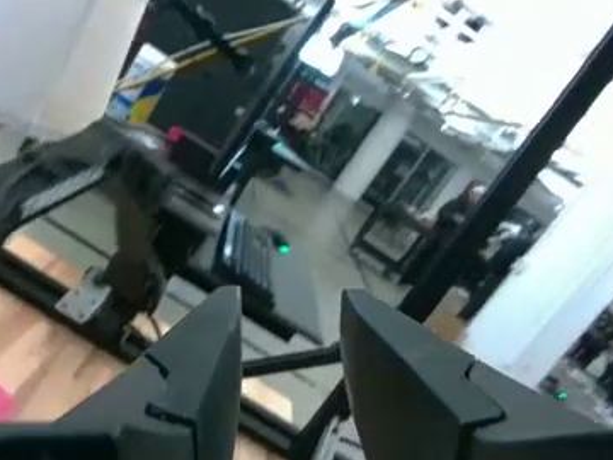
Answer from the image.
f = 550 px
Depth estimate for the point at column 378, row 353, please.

86 millimeters.

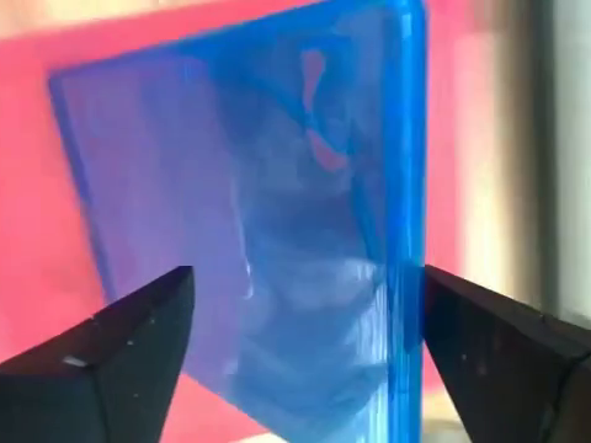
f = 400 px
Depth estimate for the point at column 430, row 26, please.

209 millimeters.

